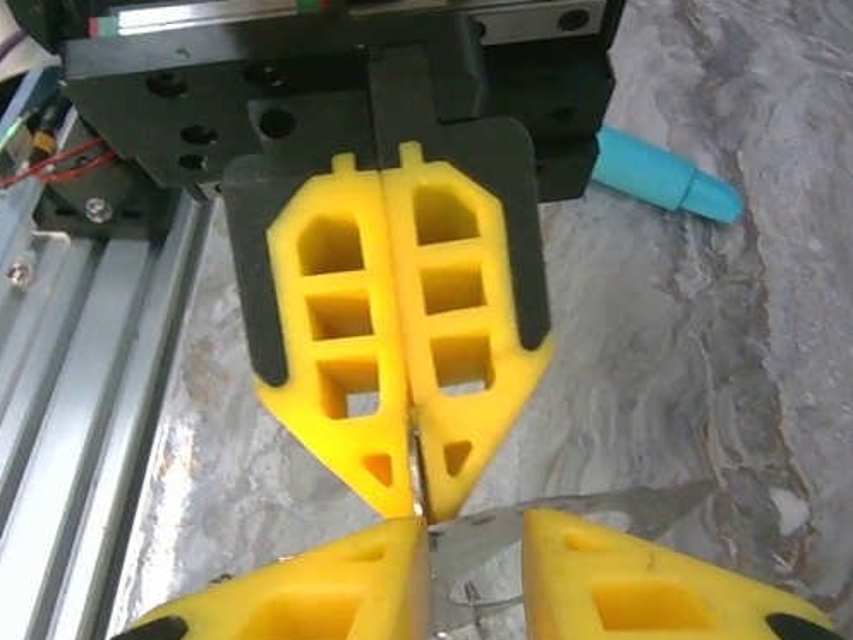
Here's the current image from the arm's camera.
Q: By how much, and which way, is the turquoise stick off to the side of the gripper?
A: Should be 113 millimeters right.
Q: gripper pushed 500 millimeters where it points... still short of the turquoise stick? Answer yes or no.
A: no
